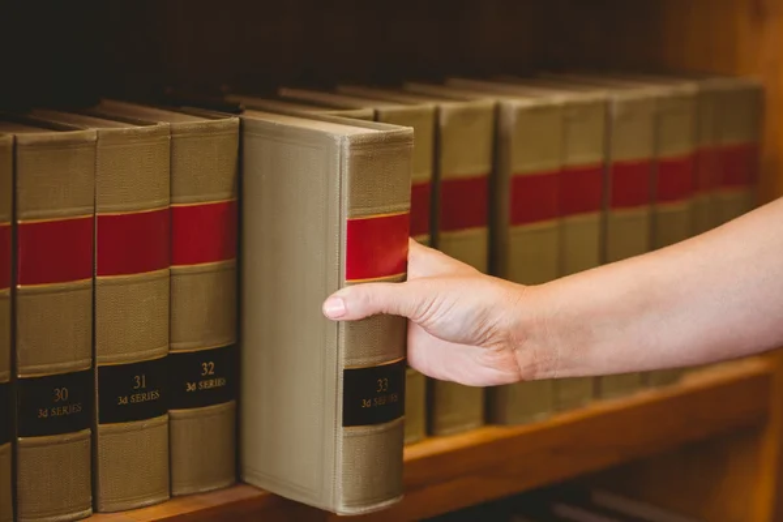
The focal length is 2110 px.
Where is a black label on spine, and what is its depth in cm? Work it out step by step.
Pixel: (54, 403)
Edges: (17, 416), (92, 392)
Size in the image = √((92 - 17)² + (416 - 392)²) = 79 px
Physical size ≈ 5.1 cm
Depth = focal length × physical size / size in the image = 2110 × 5.1 / 79 = 136.2 cm
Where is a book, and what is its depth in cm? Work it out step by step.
Pixel: (282, 319)
Edges: (321, 119), (329, 510)
Size in the image = √((329 - 321)² + (510 - 119)²) = 391 px
Physical size ≈ 26.1 cm
Depth = focal length × physical size / size in the image = 2110 × 26.1 / 391 = 140.8 cm
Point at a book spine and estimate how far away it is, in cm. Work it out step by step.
Pixel: (132, 316)
Edges: (129, 506), (135, 128)
Size in the image = √((135 - 129)² + (506 - 128)²) = 378 px
Physical size ≈ 24.8 cm
Depth = focal length × physical size / size in the image = 2110 × 24.8 / 378 = 138.4 cm
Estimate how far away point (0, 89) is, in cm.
146.7
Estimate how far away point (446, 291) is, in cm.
140.4
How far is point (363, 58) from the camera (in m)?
1.83
